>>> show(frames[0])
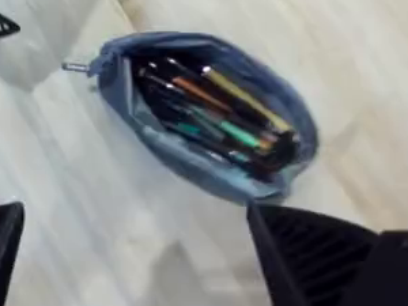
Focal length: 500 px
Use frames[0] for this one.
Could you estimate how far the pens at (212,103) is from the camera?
492mm
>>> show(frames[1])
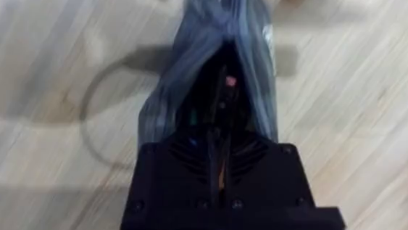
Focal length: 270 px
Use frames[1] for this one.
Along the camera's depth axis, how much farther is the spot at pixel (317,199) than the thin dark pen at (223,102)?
123mm
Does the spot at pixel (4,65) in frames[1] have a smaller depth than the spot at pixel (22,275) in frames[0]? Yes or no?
Yes
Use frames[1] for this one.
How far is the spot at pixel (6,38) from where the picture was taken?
260mm
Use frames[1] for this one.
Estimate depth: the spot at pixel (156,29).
256mm
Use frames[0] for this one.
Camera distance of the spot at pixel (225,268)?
506mm
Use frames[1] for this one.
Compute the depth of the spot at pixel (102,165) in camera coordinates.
293mm
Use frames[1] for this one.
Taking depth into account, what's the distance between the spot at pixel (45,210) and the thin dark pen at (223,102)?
256mm
